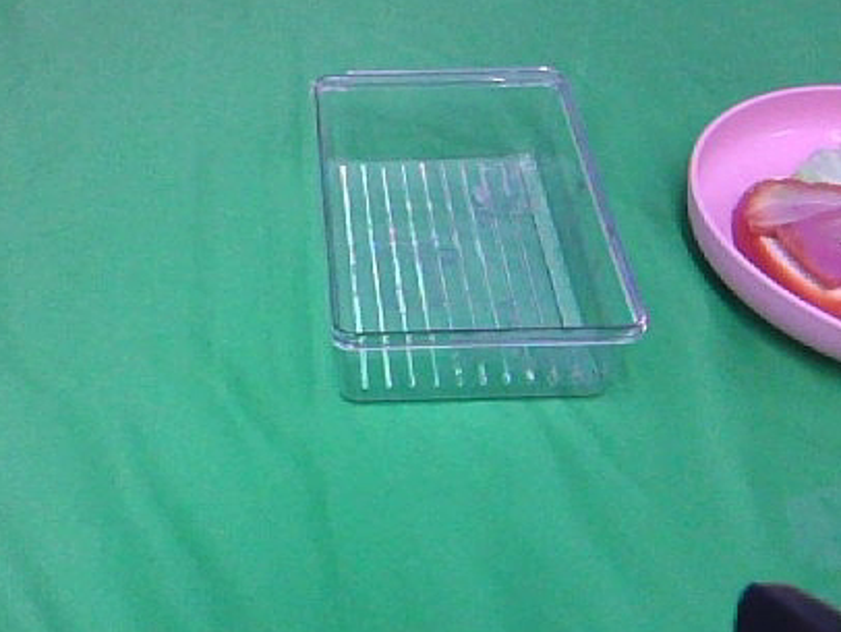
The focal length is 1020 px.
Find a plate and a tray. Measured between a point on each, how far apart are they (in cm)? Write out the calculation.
Plate: pixel (821, 336), depth ~ 46.6 cm
Tray: pixel (481, 336), depth ~ 43.0 cm
Difference in the image plane ~ 15.9 cm
Depth difference = 46.6 - 43.0 = 3.6 cm
Distance = sqrt(difference in the image plane**2 + depth difference**2) = sqrt(15.9**2 + 3.6**2) = 16.3 cm
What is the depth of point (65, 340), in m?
0.482
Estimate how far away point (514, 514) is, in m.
0.425
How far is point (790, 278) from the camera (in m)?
0.487
